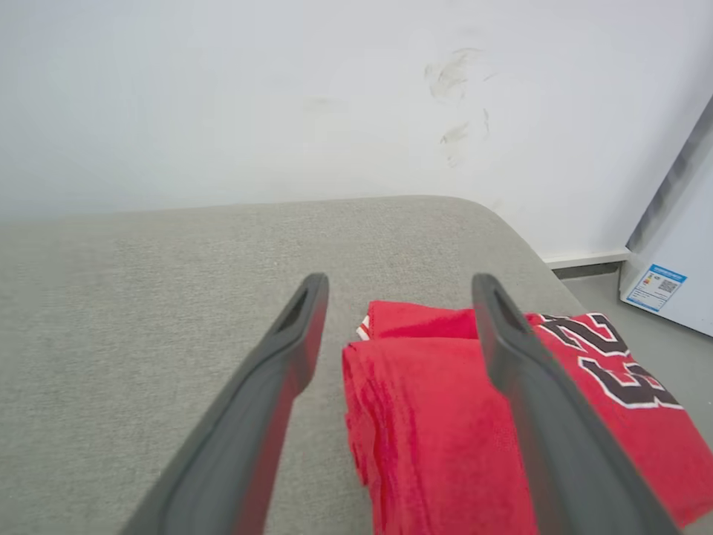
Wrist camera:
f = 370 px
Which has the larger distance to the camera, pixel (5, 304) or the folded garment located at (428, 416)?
pixel (5, 304)
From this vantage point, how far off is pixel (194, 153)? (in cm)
approx. 52.9 cm
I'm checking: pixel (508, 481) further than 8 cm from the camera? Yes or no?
yes
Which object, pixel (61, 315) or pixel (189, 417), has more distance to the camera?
pixel (61, 315)
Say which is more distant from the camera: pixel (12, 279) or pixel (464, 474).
pixel (12, 279)
